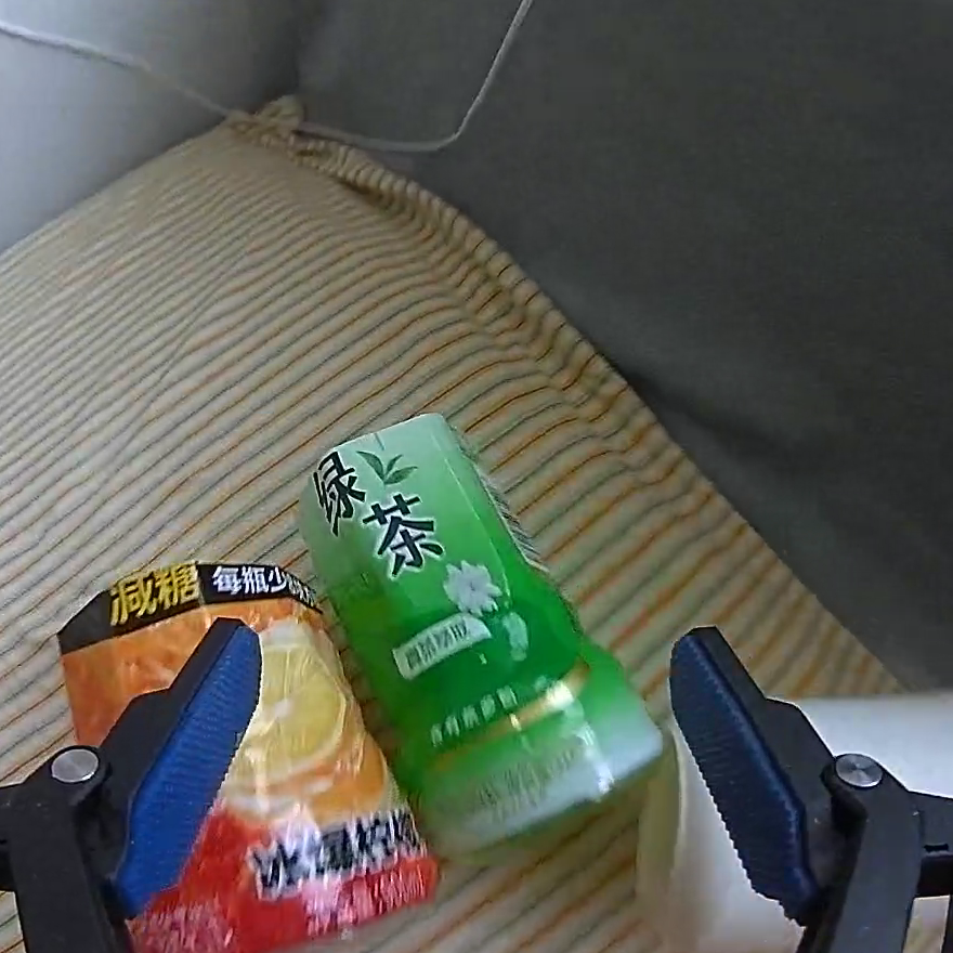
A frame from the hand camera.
Operator: Looking from the camera, where would a wedge on the green bottle at x=518, y=720 stop it from drifting sideways into the white plastic cup, left or right?
Robot: right
Operator: After a horizontal mirror of the image, is the green bottle at x=518, y=720 found to the right or left of the white plastic cup?
Robot: right
